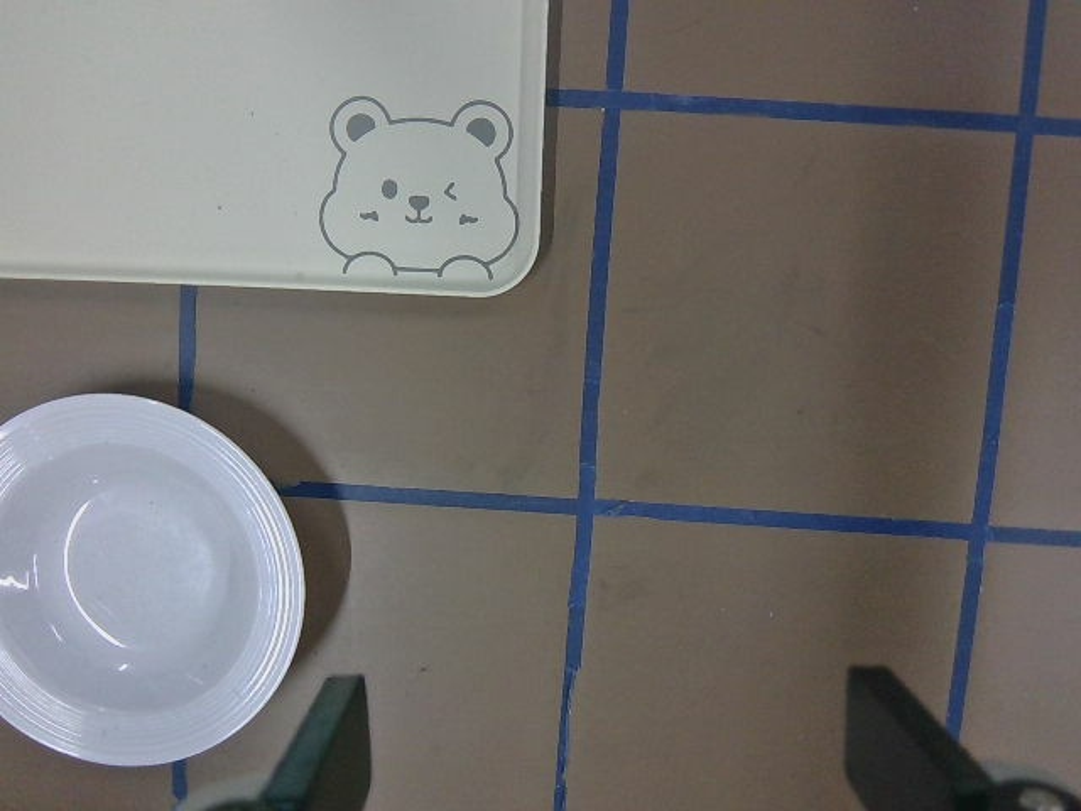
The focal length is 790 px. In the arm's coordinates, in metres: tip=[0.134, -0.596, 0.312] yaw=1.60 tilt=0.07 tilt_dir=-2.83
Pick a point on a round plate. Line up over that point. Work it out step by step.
Round plate: pixel (152, 573)
Going straight down, the gripper lands at: (577, 480)
Error right in the image ≈ -0.259 m
Error up in the image ≈ -0.052 m
Image right, in the arm's axes = (cos(yaw), sin(yaw)) = (cos(1.60), sin(1.60)) = (-0.029, 1.000)
Image up, in the arm's axes = (-sin(yaw), cos(yaw)) = (-1.000, -0.029)
Move = error right * image right + error up * image up = -0.259 * (-0.029, 1.000) + (-0.052) * (-1.000, -0.029) = (0.060, -0.257) m
Goal = tip + move = (0.134, -0.596) + (0.060, -0.257) = (0.194, -0.853) m
Length of the move = sqrt(0.060^2 + (-0.257)^2) = 0.264 m
Lined up to begin with (within 0.02 m)? 0.264 >= 0.02, so no
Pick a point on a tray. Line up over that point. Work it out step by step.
Tray: pixel (331, 144)
Going straight down, the gripper lands at: (577, 480)
Error right in the image ≈ -0.137 m
Error up in the image ≈ 0.198 m
Image right, in the arm's axes = (cos(yaw), sin(yaw)) = (cos(1.60), sin(1.60)) = (-0.029, 1.000)
Image up, in the arm's axes = (-sin(yaw), cos(yaw)) = (-1.000, -0.029)
Move = error right * image right + error up * image up = -0.137 * (-0.029, 1.000) + 0.198 * (-1.000, -0.029) = (-0.194, -0.143) m
Goal = tip + move = (0.134, -0.596) + (-0.194, -0.143) = (-0.060, -0.739) m
Length of the move = sqrt((-0.194)^2 + (-0.143)^2) = 0.241 m
Lined up to begin with (within 0.02 m)? 0.241 >= 0.02, so no
